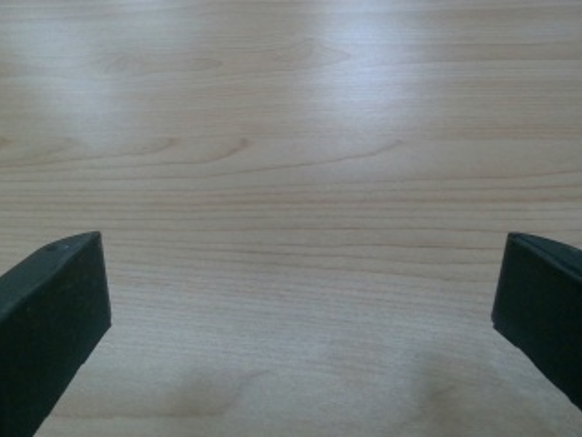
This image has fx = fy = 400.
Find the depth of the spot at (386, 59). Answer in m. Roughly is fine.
I'd say 0.20 meters.
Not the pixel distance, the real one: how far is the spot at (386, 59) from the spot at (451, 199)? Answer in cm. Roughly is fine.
roughly 9 centimeters
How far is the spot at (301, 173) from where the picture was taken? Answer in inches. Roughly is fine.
The camera is 6 inches from the spot at (301, 173).
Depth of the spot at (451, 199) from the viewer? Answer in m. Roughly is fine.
Maybe 0.15 meters.
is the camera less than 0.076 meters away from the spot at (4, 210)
no
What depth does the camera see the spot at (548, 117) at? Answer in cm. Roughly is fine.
Roughly 17 centimeters from the viewpoint.
